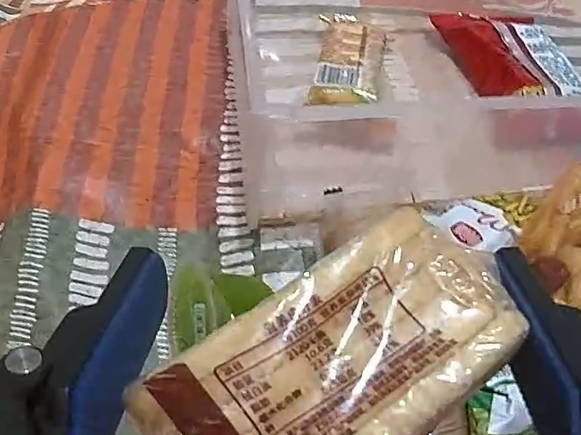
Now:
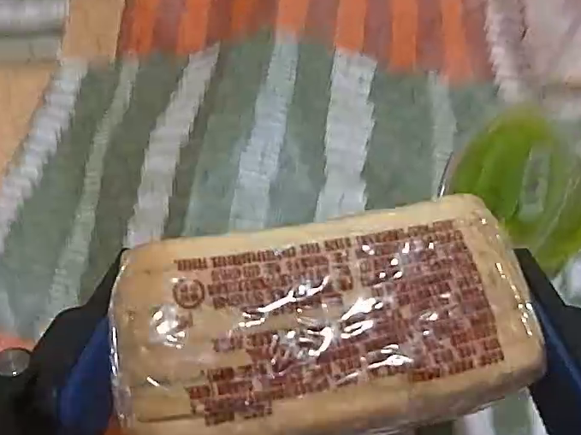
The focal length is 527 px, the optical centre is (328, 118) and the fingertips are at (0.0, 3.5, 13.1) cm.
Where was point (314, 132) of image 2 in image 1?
[60, 291]
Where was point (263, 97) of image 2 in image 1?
[24, 268]
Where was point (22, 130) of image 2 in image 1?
out of view
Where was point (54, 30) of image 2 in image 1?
out of view
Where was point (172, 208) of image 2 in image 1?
out of view
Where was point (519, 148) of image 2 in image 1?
[186, 296]
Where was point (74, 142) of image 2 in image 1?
out of view
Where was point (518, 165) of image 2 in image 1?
[188, 310]
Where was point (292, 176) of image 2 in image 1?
[43, 327]
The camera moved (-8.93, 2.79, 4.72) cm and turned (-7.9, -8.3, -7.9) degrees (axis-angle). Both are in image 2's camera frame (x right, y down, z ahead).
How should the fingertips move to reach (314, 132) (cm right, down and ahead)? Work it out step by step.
Match in image 1: (60, 291)
Lens distortion: too large to triangulate
Depth ~ 17.5 cm
Right of the camera = (x - centre x) * depth / focal length = (314 - 328) * 17.5 / 527 = -0.5 cm
Down from the camera = (y - centre y) * depth / focal length = (132 - 118) * 17.5 / 527 = 0.5 cm
Offset = (right, down, depth) - fingertips = (-0.5, 0.5, 17.5) - (0.0, 3.5, 13.1) = (-0.5, -3.0, 4.4) cm
If I closed now, would that point be between the fingertips? no
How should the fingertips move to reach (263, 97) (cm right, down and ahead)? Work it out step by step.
Match in image 1: (24, 268)
Lens distortion: too large to triangulate
Depth ~ 17.7 cm
Right of the camera = (x - centre x) * depth / focal length = (263 - 328) * 17.7 / 527 = -2.2 cm
Down from the camera = (y - centre y) * depth / focal length = (97 - 118) * 17.7 / 527 = -0.7 cm
Offset = (right, down, depth) - fingertips = (-2.2, -0.7, 17.7) - (0.0, 3.5, 13.1) = (-2.2, -4.2, 4.6) cm
If I closed now, would that point be between the fingertips? no
